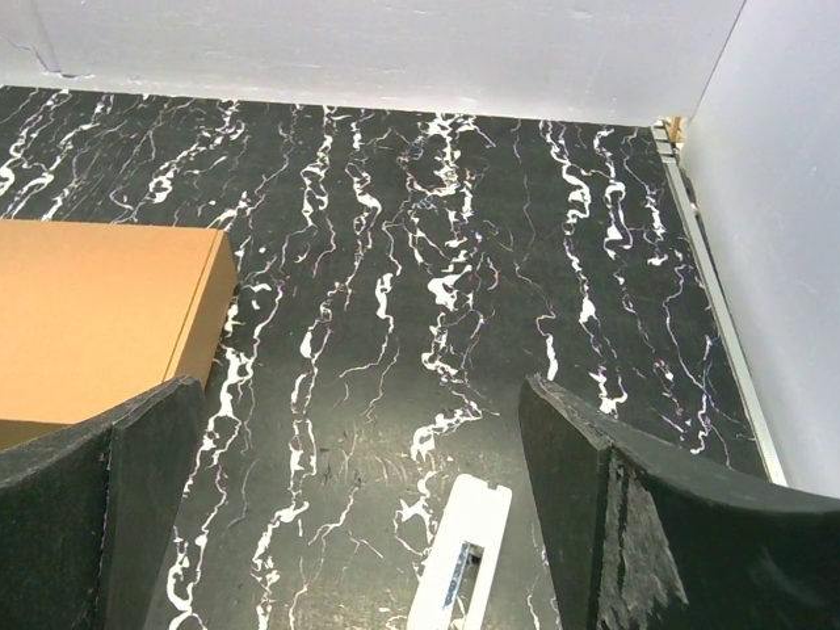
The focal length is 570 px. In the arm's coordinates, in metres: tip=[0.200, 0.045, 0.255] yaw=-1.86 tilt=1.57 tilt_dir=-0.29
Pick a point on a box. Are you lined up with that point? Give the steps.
Box: at (8, 322)
Spot straight below the gripper: (374, 613)
Offset right in the image ≈ -0.256 m
Offset up in the image ≈ 0.173 m
Image right, in the arm's axes = (cos(yaw), sin(yaw)) = (cos(-1.86), sin(-1.86)) = (-0.285, -0.958)
Image up, in the arm's axes = (-sin(yaw), cos(yaw)) = (0.958, -0.285)
Move = offset right × image right + offset up × image up = -0.256 × (-0.285, -0.958) + 0.173 × (0.958, -0.285) = (0.239, 0.196) m
New position = tip + move = (0.200, 0.045) + (0.239, 0.196) = (0.439, 0.241) m
Length of the move = √(0.239² + 0.196²) = 0.309 m
Lined up (within 0.02 m)? 0.309 ≥ 0.02, so no
